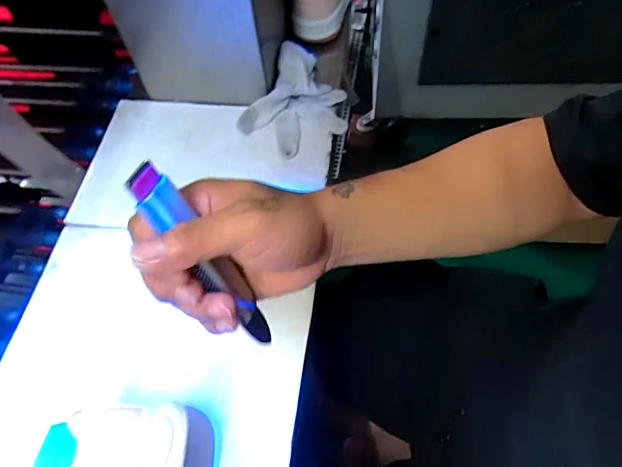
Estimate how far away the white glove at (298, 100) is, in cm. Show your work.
Edges: (297, 43), (243, 134)
True span across the line of sight ~ 13.7 cm
Span in pixels = sqrt((297 - 243)**2 + (134 - 43)**2) = 106 px
Focal length ~ 440 px
Depth = focal length * true span / span in pixels = 440 * 13.7 / 106 = 56.9 cm
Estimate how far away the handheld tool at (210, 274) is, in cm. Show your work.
Edges: (134, 171), (271, 342)
True span across the line of sight ~ 13.7 cm
Span in pixels = sqrt((271 - 134)**2 + (342 - 171)**2) = 219 px
Depth = focal length * true span / span in pixels = 440 * 13.7 / 219 = 27.5 cm
